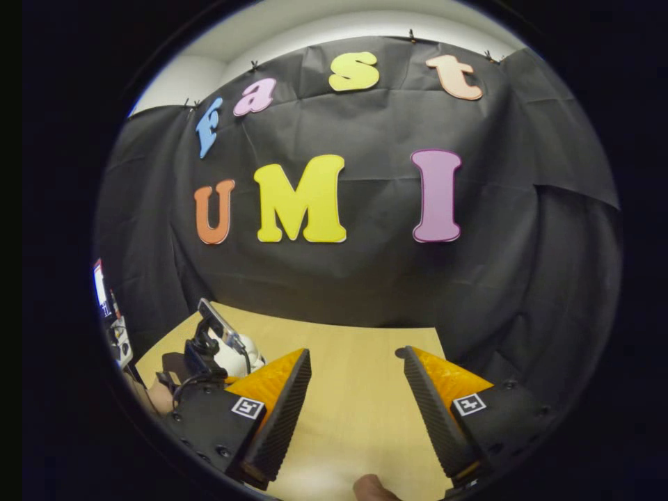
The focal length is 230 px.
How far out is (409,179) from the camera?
2.026 feet

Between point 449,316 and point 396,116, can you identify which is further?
point 449,316

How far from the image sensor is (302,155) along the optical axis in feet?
2.255

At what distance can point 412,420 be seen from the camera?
0.371 metres

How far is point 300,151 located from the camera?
686mm

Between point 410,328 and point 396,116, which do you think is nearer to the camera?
point 396,116

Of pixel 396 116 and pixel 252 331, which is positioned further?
pixel 252 331

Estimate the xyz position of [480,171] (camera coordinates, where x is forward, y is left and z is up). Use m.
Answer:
(0.590, -0.465, 0.308)

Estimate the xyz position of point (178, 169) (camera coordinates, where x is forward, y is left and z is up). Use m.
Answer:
(0.952, 0.856, 0.524)

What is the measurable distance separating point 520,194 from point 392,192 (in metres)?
0.492

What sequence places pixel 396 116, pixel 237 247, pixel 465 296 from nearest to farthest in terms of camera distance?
pixel 396 116 → pixel 465 296 → pixel 237 247

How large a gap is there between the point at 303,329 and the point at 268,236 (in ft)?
1.359

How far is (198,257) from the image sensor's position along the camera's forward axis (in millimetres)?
974

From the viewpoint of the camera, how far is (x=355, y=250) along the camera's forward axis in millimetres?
704

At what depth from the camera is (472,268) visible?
68.1 cm

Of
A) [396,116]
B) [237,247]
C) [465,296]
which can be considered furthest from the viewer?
[237,247]

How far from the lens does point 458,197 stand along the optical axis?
24.02 inches

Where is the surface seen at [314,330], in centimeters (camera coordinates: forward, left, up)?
(80.1, 7.5, -33.7)

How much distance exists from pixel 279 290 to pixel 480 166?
88.0 centimetres

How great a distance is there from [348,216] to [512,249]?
1.980ft

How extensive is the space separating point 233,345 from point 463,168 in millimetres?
766

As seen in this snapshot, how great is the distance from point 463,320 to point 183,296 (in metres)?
1.461

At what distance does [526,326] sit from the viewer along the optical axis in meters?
0.666
